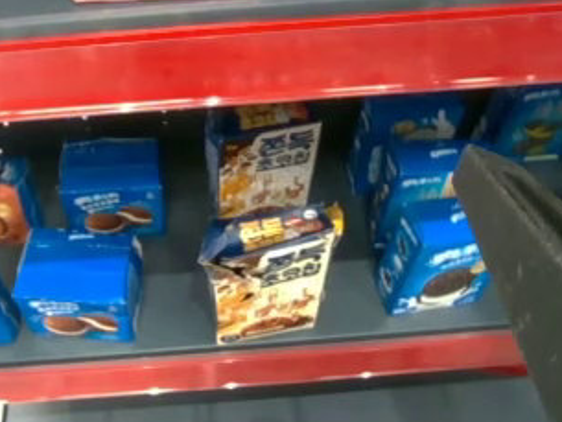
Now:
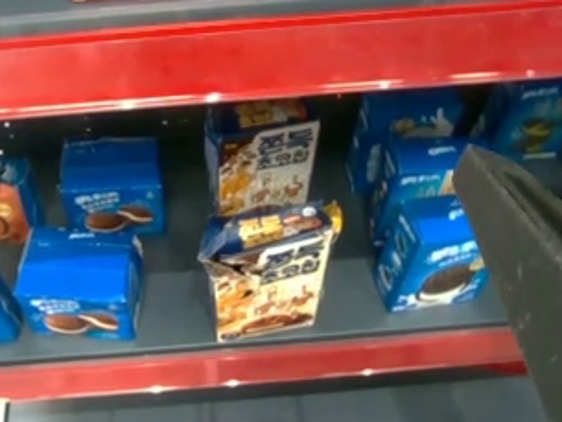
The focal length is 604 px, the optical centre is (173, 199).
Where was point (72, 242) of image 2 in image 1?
[72, 243]
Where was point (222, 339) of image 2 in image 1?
[221, 342]
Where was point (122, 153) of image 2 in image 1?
[122, 154]
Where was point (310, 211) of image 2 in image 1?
[311, 213]
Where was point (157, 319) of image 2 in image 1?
[157, 321]
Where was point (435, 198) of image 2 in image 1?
[437, 200]
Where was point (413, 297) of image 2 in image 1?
[414, 300]
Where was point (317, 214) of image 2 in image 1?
[319, 217]
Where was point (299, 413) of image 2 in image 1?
[297, 414]
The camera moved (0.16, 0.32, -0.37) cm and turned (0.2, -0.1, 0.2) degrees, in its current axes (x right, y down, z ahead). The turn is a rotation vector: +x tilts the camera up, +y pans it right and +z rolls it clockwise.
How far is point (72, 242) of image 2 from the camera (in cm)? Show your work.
Same point in image 1: (72, 243)
Lens distortion: small
Without the rotation = (72, 243) rotated by (-0.2, 0.1, -0.2) degrees = (73, 245)
Shift in y = 245 - 242 = 3 px, too small to triangulate
Estimated depth ~ 58.2 cm
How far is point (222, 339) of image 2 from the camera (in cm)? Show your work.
Same point in image 1: (221, 342)
Lens distortion: small
Without the rotation = (221, 342) rotated by (-0.2, 0.1, -0.2) degrees = (223, 344)
Shift in y = 344 - 339 = 5 px, too small to triangulate
Estimated depth ~ 60.0 cm
